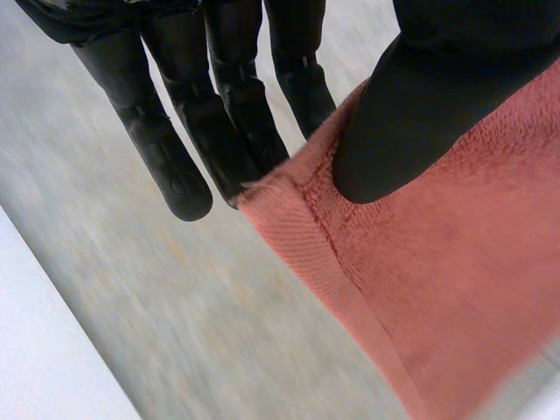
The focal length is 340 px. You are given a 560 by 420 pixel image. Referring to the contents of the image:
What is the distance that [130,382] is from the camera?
60.1cm

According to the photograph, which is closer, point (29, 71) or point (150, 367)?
point (150, 367)

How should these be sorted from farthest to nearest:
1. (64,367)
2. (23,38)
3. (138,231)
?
(23,38), (138,231), (64,367)

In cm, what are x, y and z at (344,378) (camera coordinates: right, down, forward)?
(10.5, 27.4, 56.5)

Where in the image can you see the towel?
[437, 263]

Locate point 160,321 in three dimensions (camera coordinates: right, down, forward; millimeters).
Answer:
(-218, 197, 621)

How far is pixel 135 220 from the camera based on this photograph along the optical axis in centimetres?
67.3

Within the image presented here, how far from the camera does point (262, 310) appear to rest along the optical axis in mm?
606

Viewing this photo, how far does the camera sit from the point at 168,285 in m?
0.64

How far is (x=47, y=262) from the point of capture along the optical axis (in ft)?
2.19

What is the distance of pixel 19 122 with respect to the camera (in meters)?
0.76

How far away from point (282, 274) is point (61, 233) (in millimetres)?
451

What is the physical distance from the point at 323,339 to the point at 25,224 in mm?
632

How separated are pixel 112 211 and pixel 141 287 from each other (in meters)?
0.17

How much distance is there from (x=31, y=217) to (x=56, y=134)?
18.6 centimetres

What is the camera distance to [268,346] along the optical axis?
23.23 inches

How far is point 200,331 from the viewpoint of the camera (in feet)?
2.00
